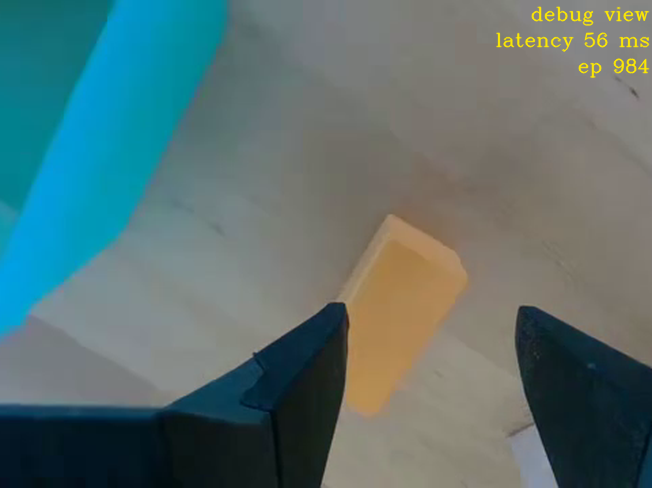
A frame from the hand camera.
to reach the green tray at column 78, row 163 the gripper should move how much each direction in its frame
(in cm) The end effector reaches the green tray at column 78, row 163 with its fingertips after moving 8.6 cm left, 3.9 cm up and 0.8 cm forward.
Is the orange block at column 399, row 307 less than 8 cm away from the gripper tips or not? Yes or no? yes
